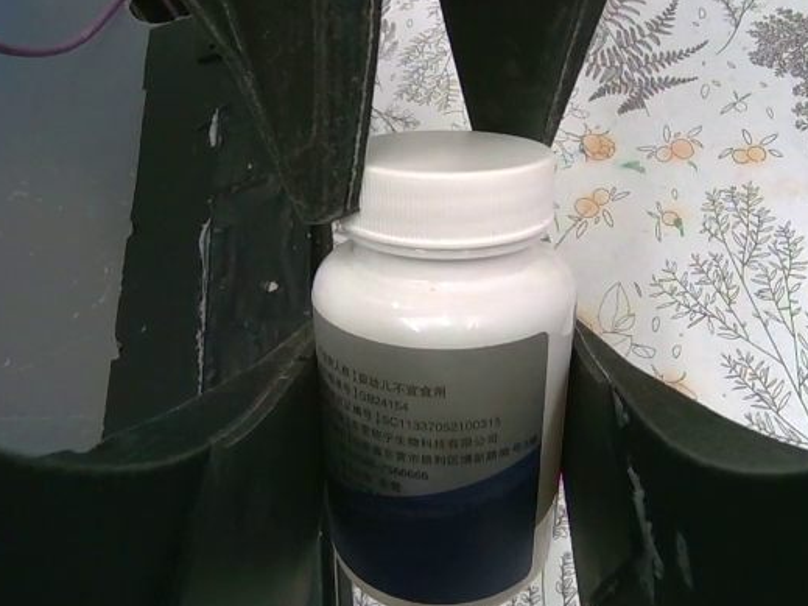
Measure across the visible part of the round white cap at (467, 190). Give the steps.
Actual size: about 3.2 cm
Edge pixels: (361, 190), (551, 190)
Size in the image = 551 - 361 = 190 px
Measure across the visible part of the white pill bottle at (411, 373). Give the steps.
Actual size: about 4.4 cm
Edge pixels: (321, 373), (567, 373)
Size in the image = 567 - 321 = 246 px
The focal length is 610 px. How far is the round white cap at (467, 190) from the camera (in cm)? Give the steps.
Depth = focal length * actual size / size in the image = 610 * 3.2 / 190 = 10.3 cm
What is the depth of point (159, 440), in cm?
7.4
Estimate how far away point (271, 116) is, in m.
0.10
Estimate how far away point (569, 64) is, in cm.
11.4
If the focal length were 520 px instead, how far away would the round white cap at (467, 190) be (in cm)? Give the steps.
Depth = focal length * actual size / size in the image = 520 * 3.2 / 190 = 8.8 cm
